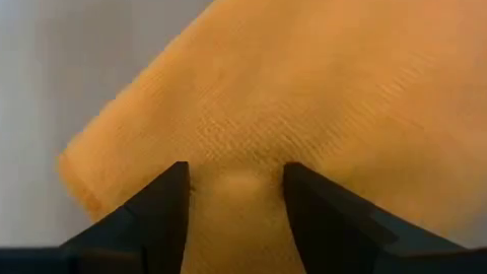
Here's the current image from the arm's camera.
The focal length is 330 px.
Which side of the fingers is the orange cloth at (351, 68) on, and how far over? A rough figure will do. Right: 37 millimeters.
For the orange cloth at (351, 68), give the up-or-down offset from the gripper's boresight in the wrist image. A rough figure will do. Up: 32 millimeters.
How far off is the orange cloth at (351, 68) from whoever took this picture? A rough figure will do. Approximately 114 millimeters.
